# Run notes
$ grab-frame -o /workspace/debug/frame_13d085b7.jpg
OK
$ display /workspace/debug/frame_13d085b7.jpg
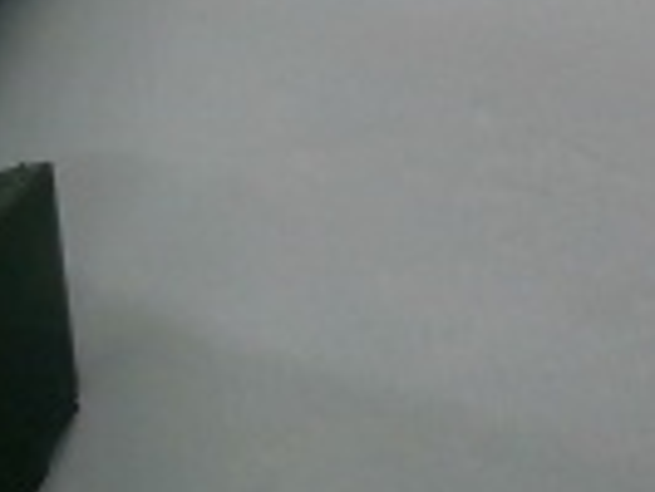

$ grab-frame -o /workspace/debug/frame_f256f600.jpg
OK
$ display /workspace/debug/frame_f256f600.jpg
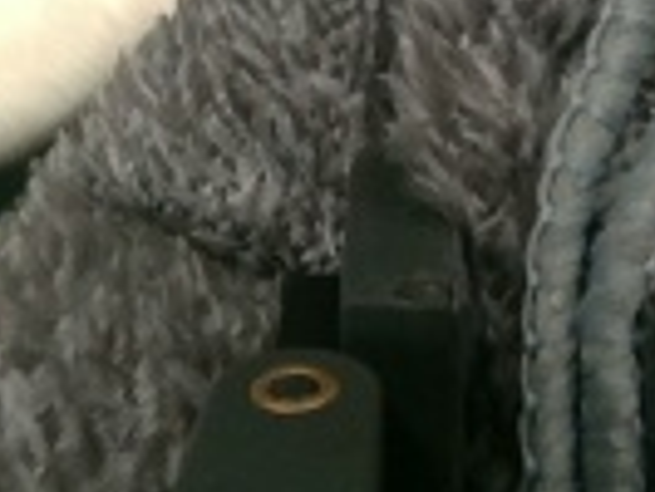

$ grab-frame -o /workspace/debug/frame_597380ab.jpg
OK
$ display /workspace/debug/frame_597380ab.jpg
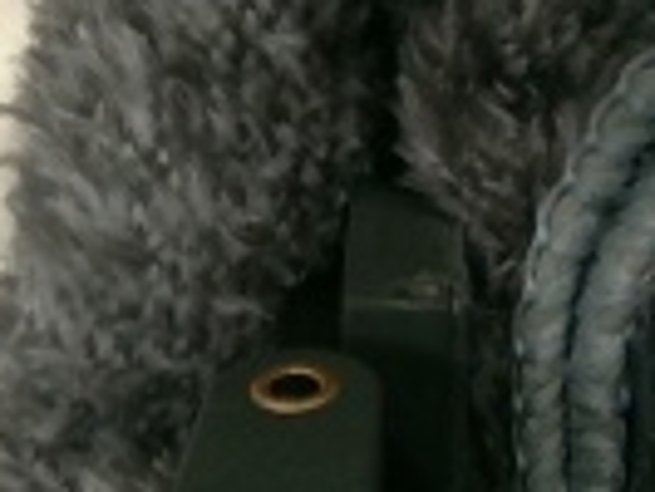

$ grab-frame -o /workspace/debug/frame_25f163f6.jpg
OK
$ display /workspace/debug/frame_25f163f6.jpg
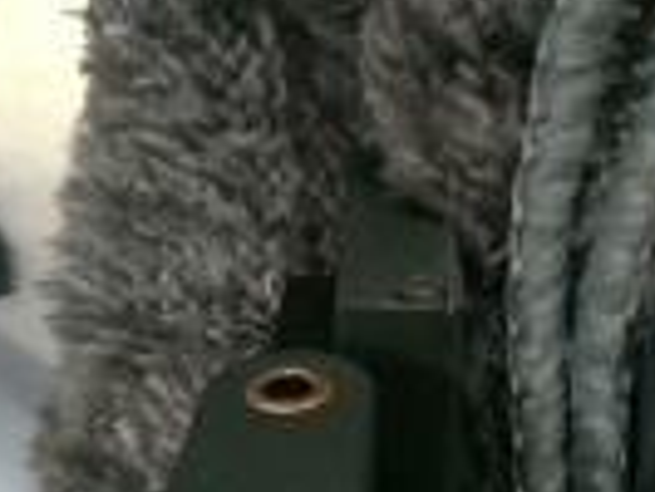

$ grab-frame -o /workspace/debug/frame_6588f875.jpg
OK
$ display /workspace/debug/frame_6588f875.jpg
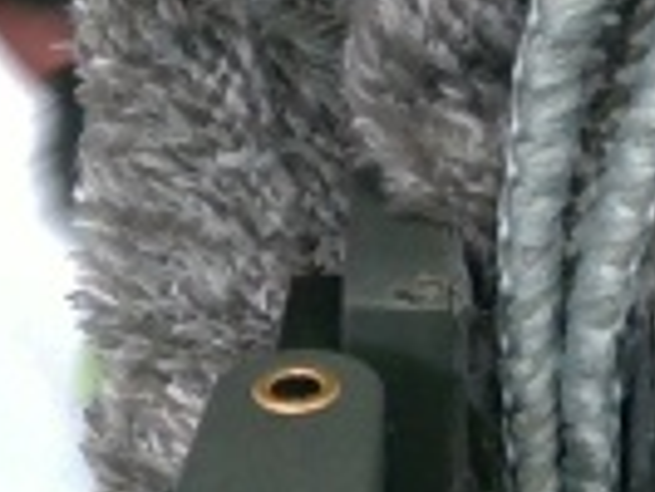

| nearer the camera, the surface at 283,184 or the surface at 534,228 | surface at 534,228 |
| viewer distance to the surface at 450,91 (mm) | 82 |
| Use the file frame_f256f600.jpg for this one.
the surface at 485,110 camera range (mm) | 86 |
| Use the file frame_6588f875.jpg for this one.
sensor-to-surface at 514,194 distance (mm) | 80 |
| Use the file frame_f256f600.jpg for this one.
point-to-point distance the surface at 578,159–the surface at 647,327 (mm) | 14 |
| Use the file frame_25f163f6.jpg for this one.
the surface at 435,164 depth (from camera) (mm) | 86 |
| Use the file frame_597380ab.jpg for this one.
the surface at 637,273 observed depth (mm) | 76 |
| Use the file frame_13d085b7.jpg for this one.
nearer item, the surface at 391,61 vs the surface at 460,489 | surface at 460,489 |
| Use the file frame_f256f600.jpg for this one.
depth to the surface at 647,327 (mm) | 77 |
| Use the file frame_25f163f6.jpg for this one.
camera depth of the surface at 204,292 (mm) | 107 |
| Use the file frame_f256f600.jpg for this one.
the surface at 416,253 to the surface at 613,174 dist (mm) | 16 |
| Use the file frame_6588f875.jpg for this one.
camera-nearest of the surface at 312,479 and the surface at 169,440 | surface at 312,479 |
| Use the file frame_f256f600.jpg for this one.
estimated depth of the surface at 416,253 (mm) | 83 |
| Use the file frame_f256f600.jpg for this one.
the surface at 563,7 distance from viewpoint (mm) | 83 |
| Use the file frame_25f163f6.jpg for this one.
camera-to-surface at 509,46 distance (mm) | 80 |
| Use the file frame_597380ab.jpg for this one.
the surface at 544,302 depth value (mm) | 77 |
